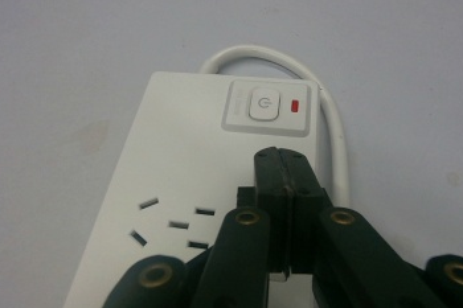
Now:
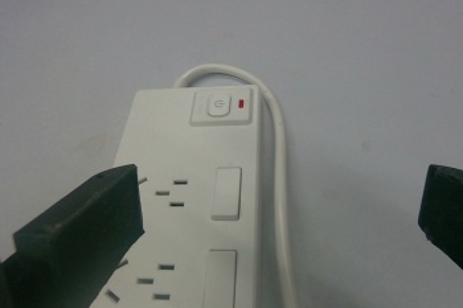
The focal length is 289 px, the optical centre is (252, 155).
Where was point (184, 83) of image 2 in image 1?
[214, 68]
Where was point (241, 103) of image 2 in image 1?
[295, 106]
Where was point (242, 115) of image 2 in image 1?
[296, 123]
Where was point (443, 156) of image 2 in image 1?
out of view
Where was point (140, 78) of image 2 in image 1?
[158, 54]
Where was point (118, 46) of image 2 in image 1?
[133, 11]
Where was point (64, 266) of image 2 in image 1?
on the gripper
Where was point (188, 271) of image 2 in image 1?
out of view
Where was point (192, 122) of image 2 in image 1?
[226, 124]
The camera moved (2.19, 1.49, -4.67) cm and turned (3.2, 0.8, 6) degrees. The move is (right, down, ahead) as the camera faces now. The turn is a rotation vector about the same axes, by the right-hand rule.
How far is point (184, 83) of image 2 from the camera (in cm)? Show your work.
In image 1: (214, 68)
Lens distortion: small
Corrected for the turn = (214, 68) rotated by (-3.2, -0.8, -6) degrees = (203, 90)
Parallax in x = 203 - 184 = 19 px
Pixels from centre = 203 - 252 = -49 px
Depth = (focal length * move right - pixels from centre * move ahead) / parallax = (289 * 2.19 - (-49) * (-4.67)) / 19 = (632.91 - 228.83) / 19 = 404.08 / 19 = 21.3 cm
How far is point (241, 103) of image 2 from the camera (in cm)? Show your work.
In image 1: (295, 106)
Lens distortion: small
Corrected for the turn = (295, 106) rotated by (-3.2, -0.8, -6) degrees = (286, 119)
Parallax in x = 286 - 241 = 45 px
Pixels from centre = 286 - 252 = 34 px
Depth = (focal length * move right - pixels from centre * move ahead) / parallax = (289 * 2.19 - 34 * (-4.67)) / 45 = (632.91 - (-158.78)) / 45 = 791.69 / 45 = 17.6 cm
